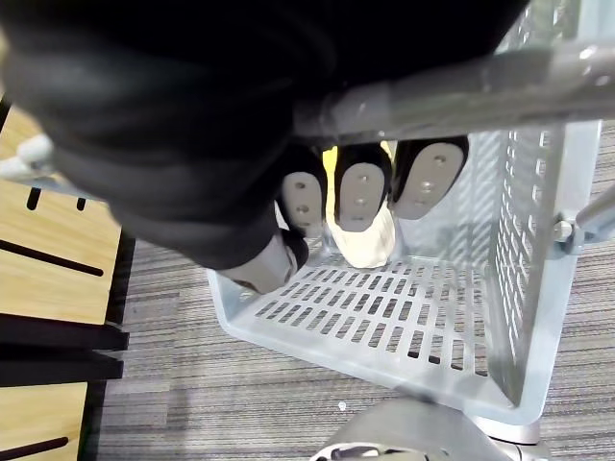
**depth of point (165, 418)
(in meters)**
0.696

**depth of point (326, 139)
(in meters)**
0.068

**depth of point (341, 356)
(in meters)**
0.228

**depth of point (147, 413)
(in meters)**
0.710

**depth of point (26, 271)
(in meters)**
0.565

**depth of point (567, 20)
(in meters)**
0.115

